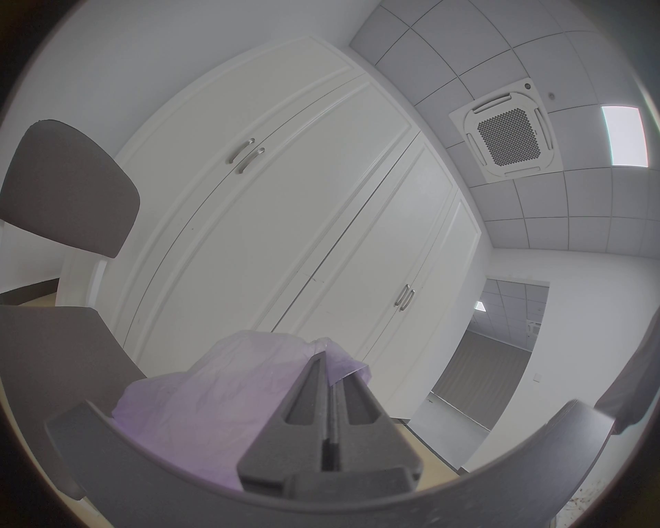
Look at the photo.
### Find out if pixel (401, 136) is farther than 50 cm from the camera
Yes

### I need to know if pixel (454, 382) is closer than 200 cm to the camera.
No

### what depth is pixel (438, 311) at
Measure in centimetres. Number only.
84.7

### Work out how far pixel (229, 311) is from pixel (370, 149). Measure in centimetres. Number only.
76.7

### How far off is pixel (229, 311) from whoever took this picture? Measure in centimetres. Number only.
48.5

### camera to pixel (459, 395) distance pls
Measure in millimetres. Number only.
4350

